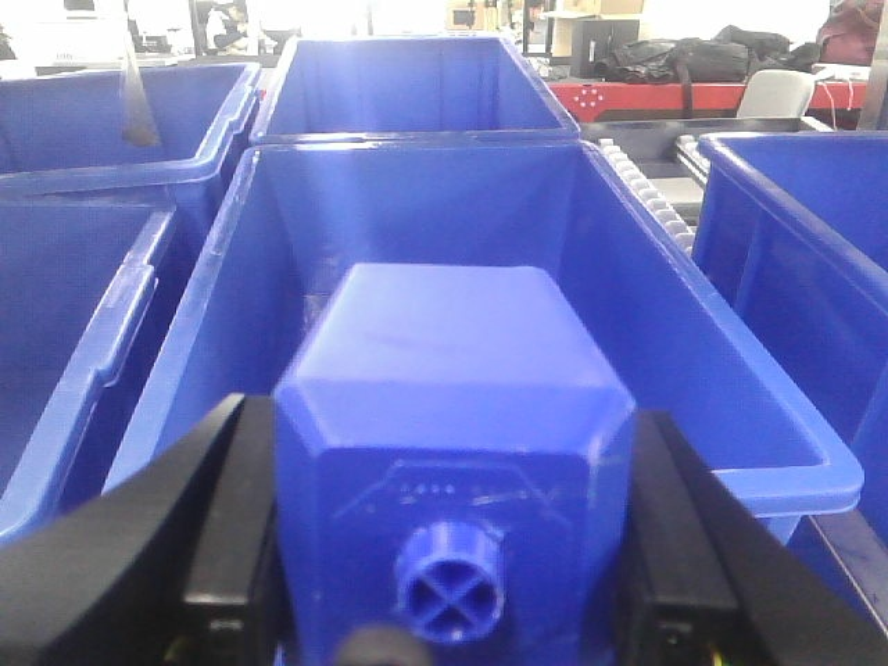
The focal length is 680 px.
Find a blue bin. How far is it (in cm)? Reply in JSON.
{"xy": [378, 89], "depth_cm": 108.7}
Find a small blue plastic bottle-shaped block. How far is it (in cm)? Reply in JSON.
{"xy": [454, 412], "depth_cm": 7.6}
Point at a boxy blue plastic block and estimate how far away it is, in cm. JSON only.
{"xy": [794, 222], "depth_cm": 55.2}
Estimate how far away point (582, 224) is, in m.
0.678
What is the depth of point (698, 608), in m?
0.070
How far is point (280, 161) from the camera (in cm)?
68.0
